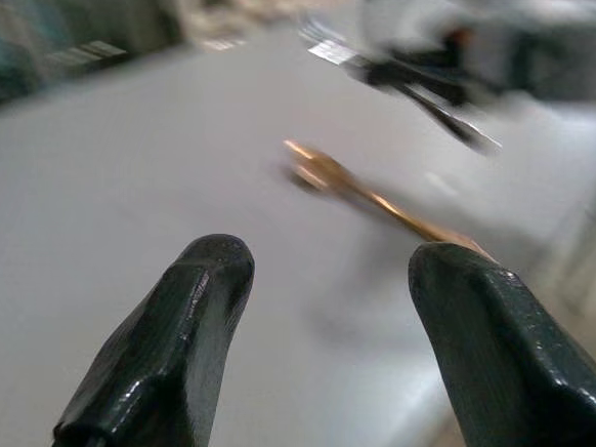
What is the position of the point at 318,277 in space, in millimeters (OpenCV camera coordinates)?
(14, 35, 271)

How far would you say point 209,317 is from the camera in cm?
7.1

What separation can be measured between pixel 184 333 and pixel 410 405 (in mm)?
171

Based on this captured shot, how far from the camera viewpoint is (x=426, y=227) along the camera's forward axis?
29.2 cm

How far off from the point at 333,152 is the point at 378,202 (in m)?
0.09

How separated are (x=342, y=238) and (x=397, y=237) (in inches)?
1.52

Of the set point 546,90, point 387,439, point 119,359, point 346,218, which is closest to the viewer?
point 119,359

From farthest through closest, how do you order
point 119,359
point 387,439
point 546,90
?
point 546,90
point 387,439
point 119,359

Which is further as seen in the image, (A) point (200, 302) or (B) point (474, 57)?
(B) point (474, 57)

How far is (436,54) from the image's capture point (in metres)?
0.27

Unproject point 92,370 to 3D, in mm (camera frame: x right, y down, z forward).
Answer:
(-30, 22, 61)

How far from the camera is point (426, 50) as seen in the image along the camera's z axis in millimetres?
273

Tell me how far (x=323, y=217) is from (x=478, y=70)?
143 millimetres

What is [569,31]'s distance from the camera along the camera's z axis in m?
0.23

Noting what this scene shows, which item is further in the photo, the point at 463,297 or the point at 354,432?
the point at 354,432

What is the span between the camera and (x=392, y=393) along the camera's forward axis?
0.21 meters

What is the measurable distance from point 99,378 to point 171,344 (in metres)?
0.01

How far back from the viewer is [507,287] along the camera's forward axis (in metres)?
0.07

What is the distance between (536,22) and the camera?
0.756ft

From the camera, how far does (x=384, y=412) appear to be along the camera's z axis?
200mm

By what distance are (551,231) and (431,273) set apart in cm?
23.8

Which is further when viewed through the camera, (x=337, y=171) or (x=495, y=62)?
(x=337, y=171)

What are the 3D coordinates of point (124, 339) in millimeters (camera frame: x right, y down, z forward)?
(-26, 17, 62)
